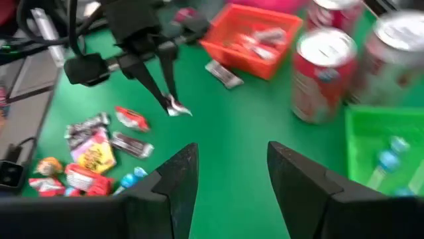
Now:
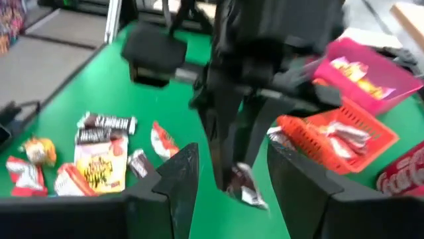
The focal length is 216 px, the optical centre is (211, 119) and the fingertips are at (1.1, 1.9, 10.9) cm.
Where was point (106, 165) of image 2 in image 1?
[96, 152]
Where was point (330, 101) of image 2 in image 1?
[197, 29]
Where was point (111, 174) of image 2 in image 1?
[102, 157]
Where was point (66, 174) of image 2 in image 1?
[72, 172]
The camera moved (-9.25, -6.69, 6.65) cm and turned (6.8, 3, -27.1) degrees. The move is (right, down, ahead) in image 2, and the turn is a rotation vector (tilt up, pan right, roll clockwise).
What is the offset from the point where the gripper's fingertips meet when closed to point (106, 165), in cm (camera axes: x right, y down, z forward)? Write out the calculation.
Match in image 1: (96, 152)
Lens distortion: small
With the camera's turn undone = (96, 152) rotated by (-6.8, -3, 27.1) degrees = (72, 118)
Shift in y = 118 − 165 = -47 px
Pixels from centre = 118 − 119 = -1 px
Depth = (focal length × move down − pixels from centre × move ahead) / shift = (216 × (-6.69) − (-1) × 6.65) / (-47) = (-1445.04 − (-6.65)) / (-47) = -1438.39 / (-47) = 30.6 cm
Right of the camera = (x − centre x) × depth / focal length = (106 − 211) × 30.6 / 216 = -14.9 cm
Down from the camera = (y − centre y) × depth / focal length = (165 − 119) × 30.6 / 216 = 6.5 cm
From the fingertips = (right, down, depth) − fingertips = (-14.9, 6.5, 30.6) − (1.1, 1.9, 10.9) = (-16.0, 4.6, 19.7) cm
Between the fingers? no
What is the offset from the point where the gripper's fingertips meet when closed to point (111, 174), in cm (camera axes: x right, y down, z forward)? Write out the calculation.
Match in image 1: (102, 157)
Lens distortion: small
With the camera's turn undone = (102, 157) rotated by (-6.8, -3, 27.1) degrees = (74, 125)
Shift in y = 125 − 174 = -49 px
Pixels from centre = 125 − 119 = 6 px
Depth = (focal length × move down − pixels from centre × move ahead) / shift = (216 × (-6.69) − 6 × 6.65) / (-49) = (-1445.04 − 39.9) / (-49) = -1484.94 / (-49) = 30.3 cm
Right of the camera ≈ -14.1 cm
Down from the camera ≈ 7.9 cm
From the fingertips = (right, down, depth) − fingertips = (-14.1, 7.9, 30.3) − (1.1, 1.9, 10.9) = (-15.2, 6.0, 19.4) cm
Between the fingers? no
